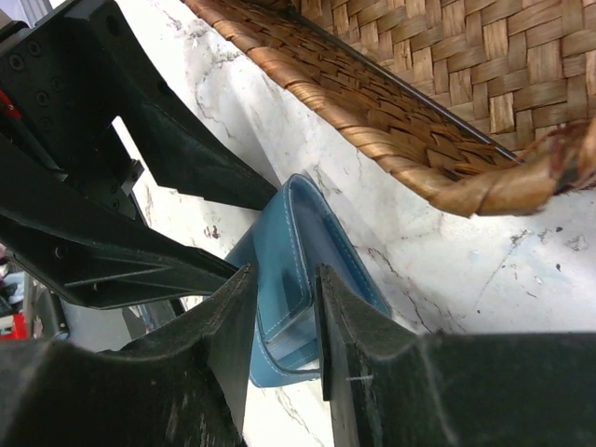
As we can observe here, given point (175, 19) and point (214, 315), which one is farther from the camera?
point (175, 19)

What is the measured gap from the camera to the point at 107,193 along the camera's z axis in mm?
185

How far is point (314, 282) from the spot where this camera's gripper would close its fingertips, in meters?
0.01

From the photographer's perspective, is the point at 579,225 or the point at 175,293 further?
the point at 175,293

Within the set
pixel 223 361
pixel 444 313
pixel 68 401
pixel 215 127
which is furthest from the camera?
pixel 215 127

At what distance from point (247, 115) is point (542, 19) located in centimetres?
15.2

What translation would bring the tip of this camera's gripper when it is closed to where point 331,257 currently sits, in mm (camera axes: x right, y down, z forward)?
(20, -5, 17)

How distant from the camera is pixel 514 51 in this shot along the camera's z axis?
0.12 meters

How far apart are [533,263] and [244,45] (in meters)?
0.11

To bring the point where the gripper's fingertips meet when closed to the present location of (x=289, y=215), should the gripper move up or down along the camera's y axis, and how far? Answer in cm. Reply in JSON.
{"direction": "up", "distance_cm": 2.4}

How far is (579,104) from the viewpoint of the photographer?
4.16 inches

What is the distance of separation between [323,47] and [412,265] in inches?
3.77

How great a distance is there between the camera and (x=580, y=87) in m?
0.10

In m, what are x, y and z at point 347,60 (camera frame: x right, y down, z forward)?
(0.018, -0.064, 0.142)

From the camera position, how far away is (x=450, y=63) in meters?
0.13

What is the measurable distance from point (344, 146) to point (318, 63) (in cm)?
6.8

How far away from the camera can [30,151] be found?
14.6cm

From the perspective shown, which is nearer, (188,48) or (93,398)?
(93,398)

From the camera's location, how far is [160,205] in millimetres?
324

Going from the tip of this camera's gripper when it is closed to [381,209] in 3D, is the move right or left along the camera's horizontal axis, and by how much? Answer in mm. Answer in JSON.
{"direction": "right", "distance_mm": 41}

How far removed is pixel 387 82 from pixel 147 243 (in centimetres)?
11.4

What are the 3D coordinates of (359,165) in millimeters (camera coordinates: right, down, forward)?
(27, -28, 166)

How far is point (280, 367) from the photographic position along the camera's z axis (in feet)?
0.55

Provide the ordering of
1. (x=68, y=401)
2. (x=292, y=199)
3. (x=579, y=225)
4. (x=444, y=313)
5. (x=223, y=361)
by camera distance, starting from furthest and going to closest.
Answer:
(x=292, y=199)
(x=444, y=313)
(x=579, y=225)
(x=223, y=361)
(x=68, y=401)

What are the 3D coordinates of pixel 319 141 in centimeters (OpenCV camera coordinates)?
(0.9, -4.2, 18.1)

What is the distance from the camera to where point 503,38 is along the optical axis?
118mm

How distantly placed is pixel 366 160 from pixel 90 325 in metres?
0.56
